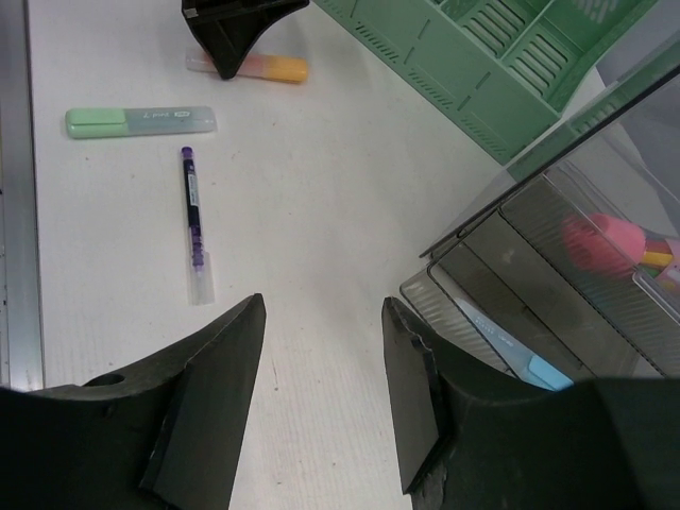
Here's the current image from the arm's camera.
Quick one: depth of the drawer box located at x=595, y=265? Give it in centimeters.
28.3 cm

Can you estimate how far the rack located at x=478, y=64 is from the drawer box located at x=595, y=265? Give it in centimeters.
24.1 cm

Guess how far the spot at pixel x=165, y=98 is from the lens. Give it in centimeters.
38.0 cm

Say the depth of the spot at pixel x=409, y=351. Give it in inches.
3.8 in

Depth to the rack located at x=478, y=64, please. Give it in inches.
16.2 in

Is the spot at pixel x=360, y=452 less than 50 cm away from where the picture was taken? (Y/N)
Y

